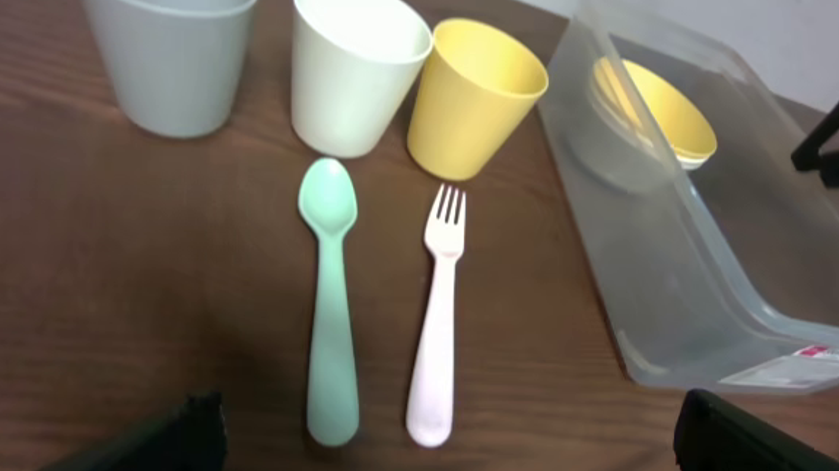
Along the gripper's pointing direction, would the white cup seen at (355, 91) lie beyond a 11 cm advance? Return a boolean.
true

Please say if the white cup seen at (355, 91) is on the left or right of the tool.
left

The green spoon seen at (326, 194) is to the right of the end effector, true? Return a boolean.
false

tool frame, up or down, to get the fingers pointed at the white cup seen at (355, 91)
up

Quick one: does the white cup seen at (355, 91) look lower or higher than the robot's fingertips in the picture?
higher

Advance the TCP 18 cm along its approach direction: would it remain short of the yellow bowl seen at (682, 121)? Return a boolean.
true

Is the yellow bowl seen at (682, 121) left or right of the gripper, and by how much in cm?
right 20.7 cm

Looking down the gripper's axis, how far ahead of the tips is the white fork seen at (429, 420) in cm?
8.9 cm

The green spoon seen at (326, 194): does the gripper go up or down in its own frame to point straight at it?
down

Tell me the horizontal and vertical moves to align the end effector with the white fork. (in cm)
left 0.6 cm and down 9.5 cm

